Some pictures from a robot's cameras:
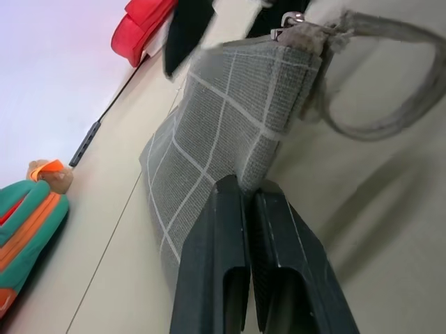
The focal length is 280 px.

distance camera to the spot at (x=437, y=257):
8 centimetres
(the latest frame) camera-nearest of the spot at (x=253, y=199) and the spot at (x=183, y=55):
the spot at (x=253, y=199)
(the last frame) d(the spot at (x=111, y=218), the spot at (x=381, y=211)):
26 centimetres
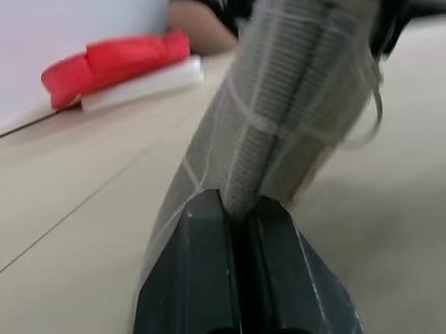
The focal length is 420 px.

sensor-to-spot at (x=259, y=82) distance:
7 centimetres
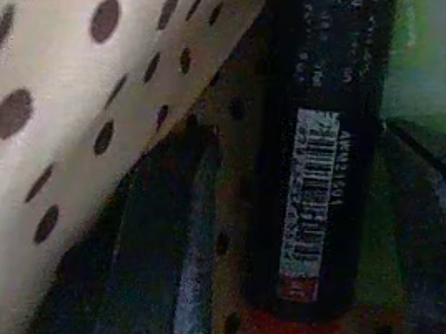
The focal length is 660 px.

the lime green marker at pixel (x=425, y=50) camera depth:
11 centimetres
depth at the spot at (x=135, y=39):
7 centimetres
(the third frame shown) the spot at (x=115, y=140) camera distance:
7 centimetres
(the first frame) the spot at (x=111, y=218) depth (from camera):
28 centimetres
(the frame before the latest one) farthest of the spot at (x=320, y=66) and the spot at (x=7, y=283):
the spot at (x=7, y=283)
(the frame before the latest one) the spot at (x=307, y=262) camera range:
7 centimetres
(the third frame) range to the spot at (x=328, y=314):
12 centimetres
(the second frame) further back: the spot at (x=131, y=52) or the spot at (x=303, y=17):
the spot at (x=131, y=52)
